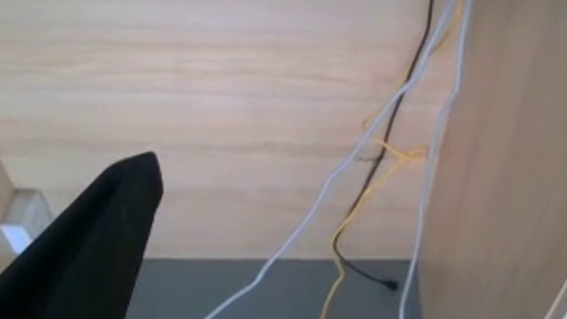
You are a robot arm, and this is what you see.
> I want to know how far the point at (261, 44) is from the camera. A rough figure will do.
996 millimetres.
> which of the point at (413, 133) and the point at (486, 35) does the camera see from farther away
The point at (413, 133).
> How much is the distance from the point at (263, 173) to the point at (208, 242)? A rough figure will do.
252 millimetres.
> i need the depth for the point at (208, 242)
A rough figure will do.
1358 millimetres.
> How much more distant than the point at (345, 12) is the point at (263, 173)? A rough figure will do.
256 millimetres.
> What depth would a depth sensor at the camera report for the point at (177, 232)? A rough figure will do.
1338 millimetres.
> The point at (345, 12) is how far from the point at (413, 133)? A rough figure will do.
261 millimetres.
